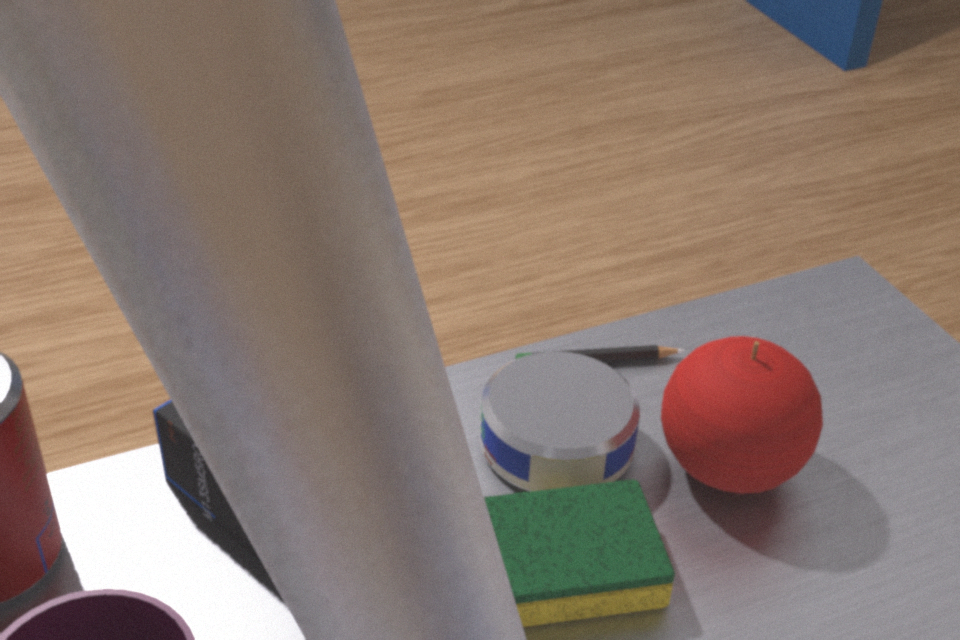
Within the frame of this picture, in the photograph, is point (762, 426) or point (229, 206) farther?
point (762, 426)

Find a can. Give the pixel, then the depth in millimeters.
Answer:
(558, 421), 654 millimeters

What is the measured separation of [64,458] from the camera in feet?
5.568

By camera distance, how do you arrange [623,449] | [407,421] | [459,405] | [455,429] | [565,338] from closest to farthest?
[407,421] < [455,429] < [623,449] < [459,405] < [565,338]

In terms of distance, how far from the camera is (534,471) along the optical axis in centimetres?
64.6

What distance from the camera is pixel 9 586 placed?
586mm

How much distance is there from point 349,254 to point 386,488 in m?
0.055

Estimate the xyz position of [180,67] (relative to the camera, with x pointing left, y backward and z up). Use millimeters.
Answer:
(39, -161, 32)

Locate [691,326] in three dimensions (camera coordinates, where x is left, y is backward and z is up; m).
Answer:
(-0.131, -0.776, -0.004)

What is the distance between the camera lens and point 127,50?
15.8 centimetres

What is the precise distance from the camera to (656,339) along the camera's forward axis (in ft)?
2.509

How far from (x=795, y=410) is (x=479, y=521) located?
38.5 centimetres

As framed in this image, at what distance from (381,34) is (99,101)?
2.637 m

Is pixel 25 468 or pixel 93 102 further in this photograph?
pixel 25 468

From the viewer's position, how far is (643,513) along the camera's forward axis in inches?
24.37

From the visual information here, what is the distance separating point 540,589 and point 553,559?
1.9 cm

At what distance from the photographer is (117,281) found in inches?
7.71

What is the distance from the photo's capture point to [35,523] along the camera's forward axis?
1.914ft
